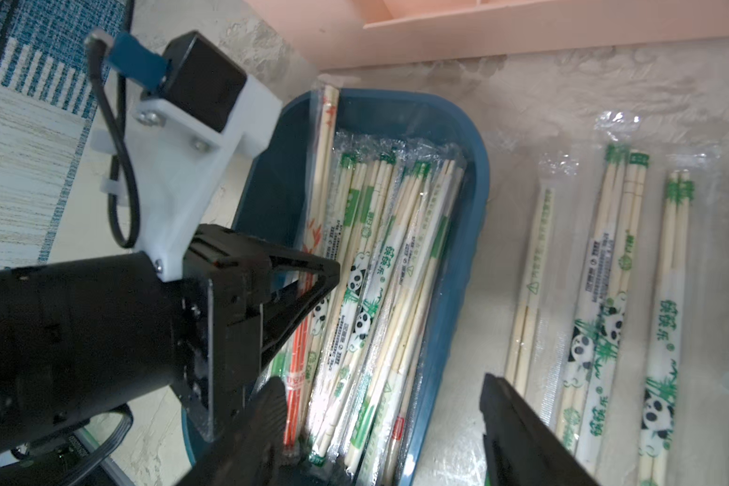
How far should the hand move laterally to line up with the organizer at x=361, y=4 in inches?

The sideways correction needed to align the end effector with the organizer at x=361, y=4 is 0.7 inches to the left.

In the approach direction, what's the distance between the fingertips and the organizer at x=361, y=4 in inches?

The approach-axis offset between the TCP and the organizer at x=361, y=4 is 7.8 inches.

